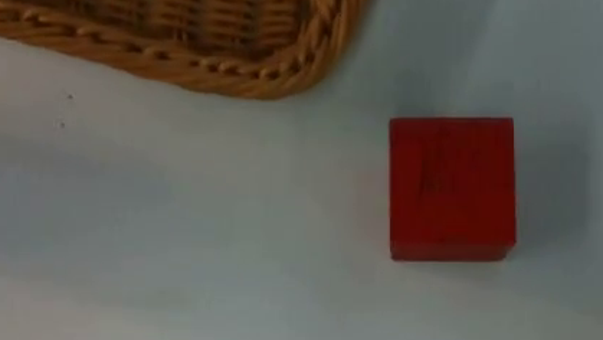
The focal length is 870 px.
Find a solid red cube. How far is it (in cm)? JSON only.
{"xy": [451, 164], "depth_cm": 33.8}
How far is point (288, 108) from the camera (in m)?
0.392
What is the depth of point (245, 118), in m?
0.391
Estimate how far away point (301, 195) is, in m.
0.386
